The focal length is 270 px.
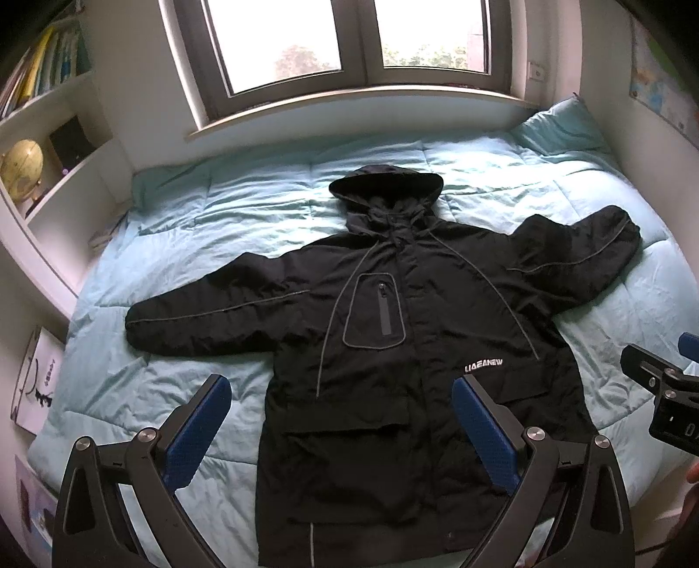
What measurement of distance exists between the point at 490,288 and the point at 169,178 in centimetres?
106.3

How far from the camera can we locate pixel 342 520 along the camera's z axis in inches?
10.04

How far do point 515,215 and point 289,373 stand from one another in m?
0.622

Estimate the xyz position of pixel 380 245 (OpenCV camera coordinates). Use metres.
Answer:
(0.075, -0.105, 0.537)

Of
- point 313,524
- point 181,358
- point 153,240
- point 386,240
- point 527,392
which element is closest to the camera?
point 313,524

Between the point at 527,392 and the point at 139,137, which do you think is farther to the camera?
the point at 139,137

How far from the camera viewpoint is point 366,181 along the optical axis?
611 millimetres

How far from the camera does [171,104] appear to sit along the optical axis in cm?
57.5

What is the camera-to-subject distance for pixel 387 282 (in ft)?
1.600

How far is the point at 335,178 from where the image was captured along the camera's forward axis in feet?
2.410

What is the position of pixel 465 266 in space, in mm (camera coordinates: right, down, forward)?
(238, -60, 484)

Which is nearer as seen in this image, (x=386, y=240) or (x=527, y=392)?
(x=527, y=392)

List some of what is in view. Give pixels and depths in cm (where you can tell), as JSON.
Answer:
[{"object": "globe", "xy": [22, 166]}, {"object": "window sill", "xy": [349, 94]}, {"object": "black hooded jacket", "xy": [393, 341], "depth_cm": 41.6}, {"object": "light blue bed", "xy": [210, 227], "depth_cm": 67.5}]

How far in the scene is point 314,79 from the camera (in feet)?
2.506

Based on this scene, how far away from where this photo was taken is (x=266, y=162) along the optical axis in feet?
2.682

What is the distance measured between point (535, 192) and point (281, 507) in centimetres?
86.6

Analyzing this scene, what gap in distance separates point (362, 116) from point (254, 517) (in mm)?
1080

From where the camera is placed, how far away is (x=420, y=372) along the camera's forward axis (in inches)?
14.89
